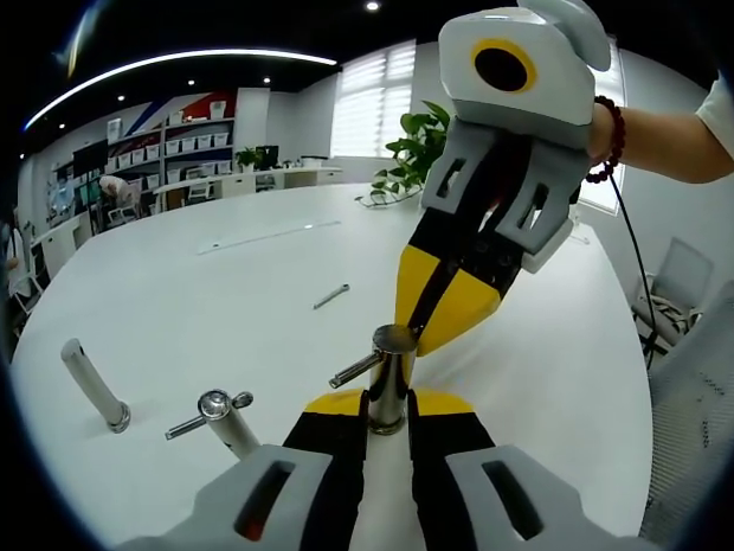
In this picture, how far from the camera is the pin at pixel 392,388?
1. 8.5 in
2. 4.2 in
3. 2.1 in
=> 2.
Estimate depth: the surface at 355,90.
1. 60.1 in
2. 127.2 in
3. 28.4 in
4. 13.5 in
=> 2.
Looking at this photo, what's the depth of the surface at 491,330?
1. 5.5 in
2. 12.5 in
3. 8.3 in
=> 3.
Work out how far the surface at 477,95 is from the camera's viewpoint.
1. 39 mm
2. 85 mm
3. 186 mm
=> 2.
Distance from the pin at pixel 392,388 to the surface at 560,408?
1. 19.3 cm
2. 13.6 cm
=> 2.
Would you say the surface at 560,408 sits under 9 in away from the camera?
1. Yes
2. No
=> 1.
